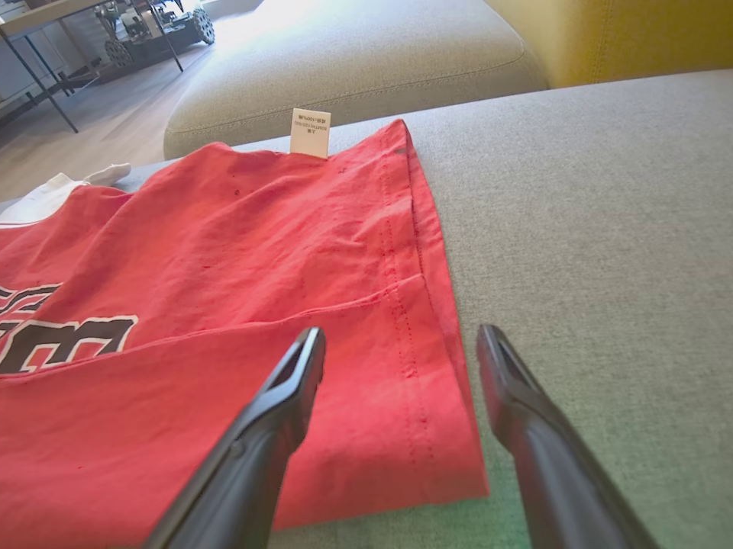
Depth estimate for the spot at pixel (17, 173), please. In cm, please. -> Depth: 171.8cm.
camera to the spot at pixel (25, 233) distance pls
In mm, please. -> That's 284mm.
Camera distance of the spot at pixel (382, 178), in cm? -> Its depth is about 22.1cm.
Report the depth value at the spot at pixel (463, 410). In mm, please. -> The camera is 114mm from the spot at pixel (463, 410).
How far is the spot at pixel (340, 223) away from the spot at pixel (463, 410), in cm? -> Looks like 11.7cm.
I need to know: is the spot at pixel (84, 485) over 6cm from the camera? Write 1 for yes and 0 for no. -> 1
